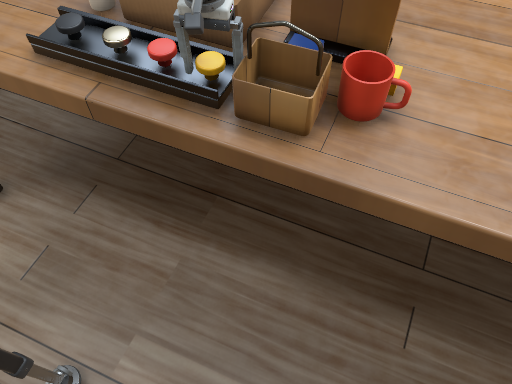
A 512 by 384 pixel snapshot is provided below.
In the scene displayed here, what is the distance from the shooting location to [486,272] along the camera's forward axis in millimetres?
1463

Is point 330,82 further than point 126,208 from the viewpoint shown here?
No

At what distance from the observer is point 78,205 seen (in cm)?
163.2

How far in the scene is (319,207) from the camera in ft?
5.31

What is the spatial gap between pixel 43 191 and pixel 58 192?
0.06m

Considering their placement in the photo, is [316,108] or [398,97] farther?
[398,97]

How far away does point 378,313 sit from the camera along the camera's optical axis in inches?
54.54

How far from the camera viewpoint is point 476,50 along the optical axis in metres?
0.90

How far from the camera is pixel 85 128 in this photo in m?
1.86

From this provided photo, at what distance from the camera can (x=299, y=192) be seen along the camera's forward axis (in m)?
1.66

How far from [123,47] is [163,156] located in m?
0.92

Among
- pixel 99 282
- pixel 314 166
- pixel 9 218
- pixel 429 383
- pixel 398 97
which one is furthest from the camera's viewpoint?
pixel 9 218

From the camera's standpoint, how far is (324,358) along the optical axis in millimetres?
1308

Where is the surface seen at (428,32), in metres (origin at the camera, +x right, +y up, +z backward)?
(0.363, 0.335, -0.937)

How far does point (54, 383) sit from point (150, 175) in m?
0.79

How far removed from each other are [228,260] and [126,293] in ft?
1.13

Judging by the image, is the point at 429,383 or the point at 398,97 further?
the point at 429,383

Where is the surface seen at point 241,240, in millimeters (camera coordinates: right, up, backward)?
(-50, -168, -1541)

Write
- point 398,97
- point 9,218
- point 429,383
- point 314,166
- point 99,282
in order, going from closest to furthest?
point 314,166, point 398,97, point 429,383, point 99,282, point 9,218

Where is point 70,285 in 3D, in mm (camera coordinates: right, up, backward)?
(-603, -304, -1449)

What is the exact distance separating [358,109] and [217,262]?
87.7 cm

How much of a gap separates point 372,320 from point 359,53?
35.38 inches

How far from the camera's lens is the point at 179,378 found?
1.28 meters
